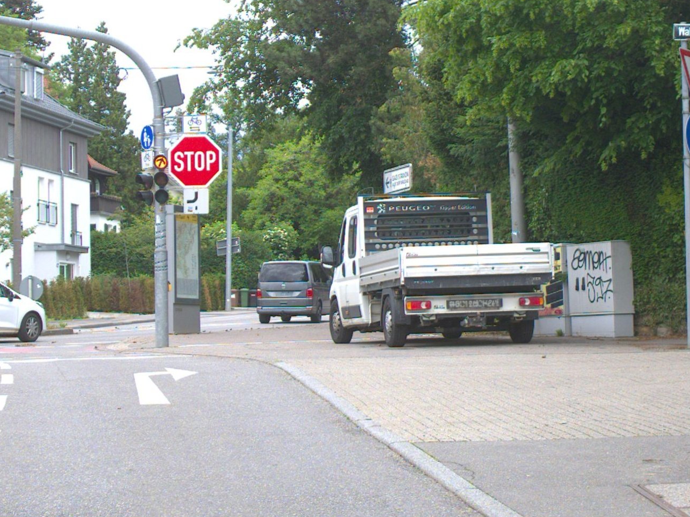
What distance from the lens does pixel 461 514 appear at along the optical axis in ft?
31.0

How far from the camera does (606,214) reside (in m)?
27.6

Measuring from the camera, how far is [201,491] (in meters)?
10.2

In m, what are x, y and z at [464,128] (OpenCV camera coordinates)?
(2.04, -2.21, 31.12)

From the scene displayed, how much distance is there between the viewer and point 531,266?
2445 centimetres

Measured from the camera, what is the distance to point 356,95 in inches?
1618

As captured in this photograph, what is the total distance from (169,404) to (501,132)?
15677mm

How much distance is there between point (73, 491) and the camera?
10253 millimetres

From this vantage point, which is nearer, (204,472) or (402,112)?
(204,472)

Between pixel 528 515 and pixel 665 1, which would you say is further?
pixel 665 1

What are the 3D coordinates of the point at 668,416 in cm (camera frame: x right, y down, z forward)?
(237, 115, 1349)

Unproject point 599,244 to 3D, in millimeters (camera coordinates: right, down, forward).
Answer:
(3828, -210, 27645)

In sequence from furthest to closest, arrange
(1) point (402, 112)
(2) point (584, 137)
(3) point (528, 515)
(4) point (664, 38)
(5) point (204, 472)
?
(1) point (402, 112) > (2) point (584, 137) > (4) point (664, 38) > (5) point (204, 472) > (3) point (528, 515)

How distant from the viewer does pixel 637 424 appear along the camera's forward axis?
42.5 feet

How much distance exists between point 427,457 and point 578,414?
259 centimetres

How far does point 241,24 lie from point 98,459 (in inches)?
1185

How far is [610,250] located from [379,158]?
14802mm

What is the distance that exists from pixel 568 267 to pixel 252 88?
18465 mm

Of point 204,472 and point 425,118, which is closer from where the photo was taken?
point 204,472

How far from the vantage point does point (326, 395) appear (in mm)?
15635

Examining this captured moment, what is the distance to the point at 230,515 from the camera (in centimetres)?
922

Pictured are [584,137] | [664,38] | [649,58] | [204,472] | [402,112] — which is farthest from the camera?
[402,112]

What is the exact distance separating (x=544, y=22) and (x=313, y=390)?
1023cm
